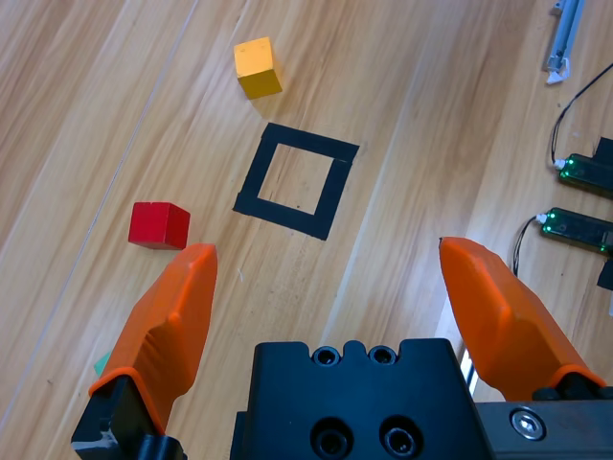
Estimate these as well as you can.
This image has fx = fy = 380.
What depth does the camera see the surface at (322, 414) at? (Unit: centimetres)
About 6.7 centimetres
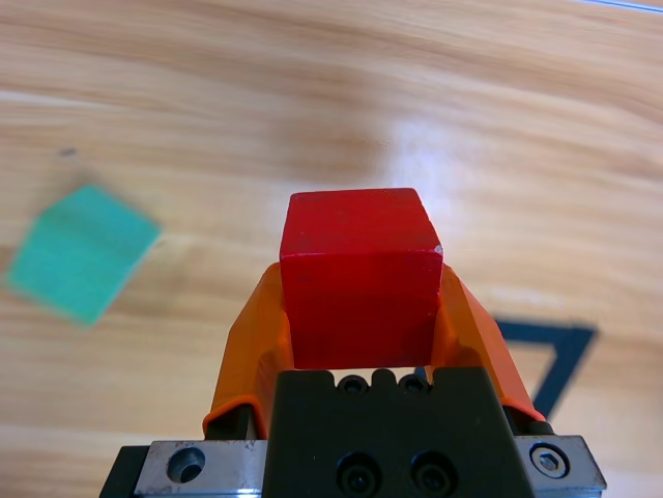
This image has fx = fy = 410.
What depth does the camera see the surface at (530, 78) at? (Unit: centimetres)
About 17.2 centimetres
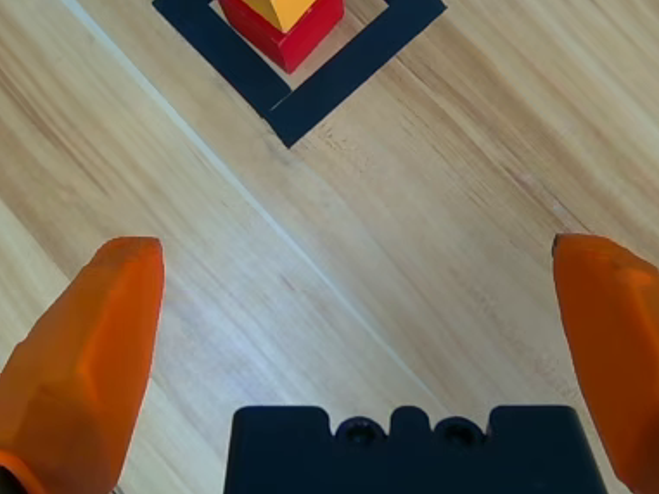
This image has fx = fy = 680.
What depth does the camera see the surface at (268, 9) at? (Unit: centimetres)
About 26.3 centimetres
